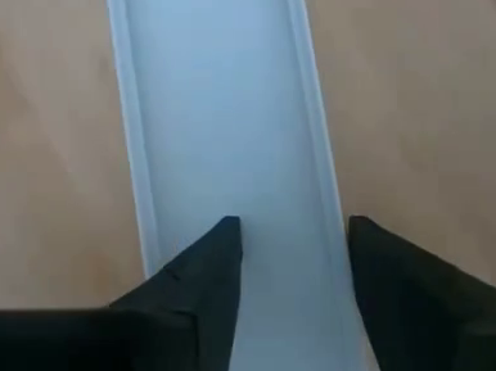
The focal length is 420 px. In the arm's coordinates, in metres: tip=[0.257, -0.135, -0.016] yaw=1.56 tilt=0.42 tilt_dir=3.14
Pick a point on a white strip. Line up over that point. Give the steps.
White strip: pixel (229, 145)
Going straight down, the gripper lands at: (296, 228)
Offset right in the picture ≈ -0.017 m
Offset up in the picture ≈ 0.022 m
Picture right, in the arm's axes = (cos(yaw), sin(yaw)) = (cos(1.56), sin(1.56)) = (0.011, 1.000)
Picture up, in the arm's axes = (-sin(yaw), cos(yaw)) = (-1.000, 0.011)
Move = offset right × picture right + offset up × picture up = -0.017 × (0.011, 1.000) + 0.022 × (-1.000, 0.011) = (-0.022, -0.017) m
Target = tip + move = (0.257, -0.135) + (-0.022, -0.017) = (0.235, -0.152) m
Length of the move = √((-0.022)² + (-0.017)²) = 0.028 m
Lined up to begin with (within 0.02 m)? 0.028 ≥ 0.02, so no
